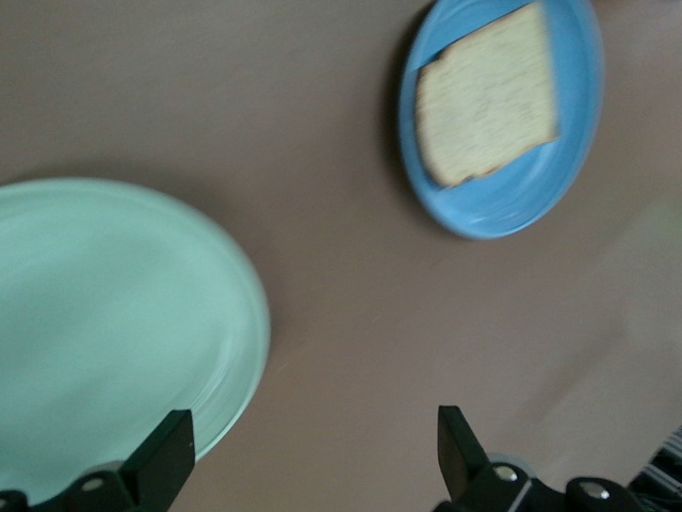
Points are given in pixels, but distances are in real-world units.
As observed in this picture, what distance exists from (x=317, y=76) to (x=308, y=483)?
335 millimetres

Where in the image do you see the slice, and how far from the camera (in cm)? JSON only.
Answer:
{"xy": [485, 96], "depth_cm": 30.6}

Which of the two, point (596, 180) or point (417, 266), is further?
point (596, 180)

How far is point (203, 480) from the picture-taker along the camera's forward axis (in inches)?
12.46

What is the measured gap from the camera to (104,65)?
0.719 ft

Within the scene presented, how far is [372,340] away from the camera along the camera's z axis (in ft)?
1.17

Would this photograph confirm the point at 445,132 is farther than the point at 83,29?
Yes

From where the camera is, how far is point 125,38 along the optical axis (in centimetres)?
22.0

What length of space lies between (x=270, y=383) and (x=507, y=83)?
0.959 feet

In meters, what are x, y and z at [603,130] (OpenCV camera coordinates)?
(0.265, -0.133, 0.419)

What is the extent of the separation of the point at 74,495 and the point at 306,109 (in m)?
0.24

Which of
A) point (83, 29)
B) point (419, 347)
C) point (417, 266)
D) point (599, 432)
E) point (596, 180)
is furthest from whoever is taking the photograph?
point (599, 432)

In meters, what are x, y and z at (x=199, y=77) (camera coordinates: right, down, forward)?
(-0.085, -0.108, 0.241)

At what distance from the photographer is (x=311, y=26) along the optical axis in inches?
10.32

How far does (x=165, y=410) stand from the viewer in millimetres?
279

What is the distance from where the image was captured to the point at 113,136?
0.754ft

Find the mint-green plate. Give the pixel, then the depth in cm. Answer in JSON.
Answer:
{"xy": [108, 321], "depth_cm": 24.8}

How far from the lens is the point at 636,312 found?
55.1 cm

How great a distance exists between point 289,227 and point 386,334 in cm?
13.4
